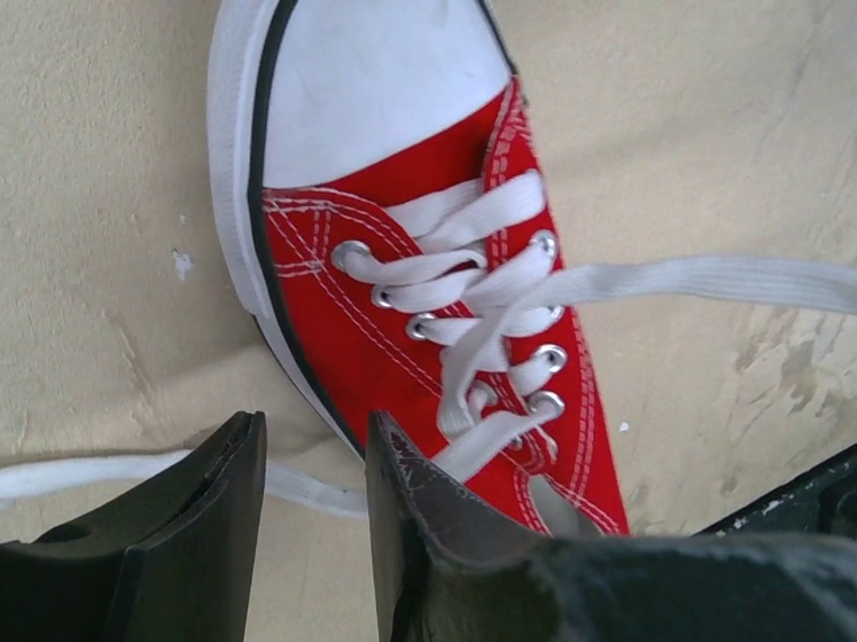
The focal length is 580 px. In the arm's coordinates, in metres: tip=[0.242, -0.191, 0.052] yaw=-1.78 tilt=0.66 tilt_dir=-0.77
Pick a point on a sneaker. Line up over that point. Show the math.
Sneaker: at (405, 284)
Spot straight below the gripper: (271, 371)
Gap right in the picture ≈ 0.024 m
Gap up in the picture ≈ 0.035 m
Picture right, in the arm's axes = (cos(yaw), sin(yaw)) = (cos(-1.78), sin(-1.78)) = (-0.208, -0.978)
Picture up, in the arm's axes = (-sin(yaw), cos(yaw)) = (0.978, -0.208)
Move = gap right × picture right + gap up × picture up = 0.024 × (-0.208, -0.978) + 0.035 × (0.978, -0.208) = (0.029, -0.031) m
Goal = tip + move = (0.242, -0.191) + (0.029, -0.031) = (0.271, -0.222) m
Distance to move = √(0.029² + (-0.031)²) = 0.042 m
Already lined up (within 0.02 m)? 0.042 ≥ 0.02, so no
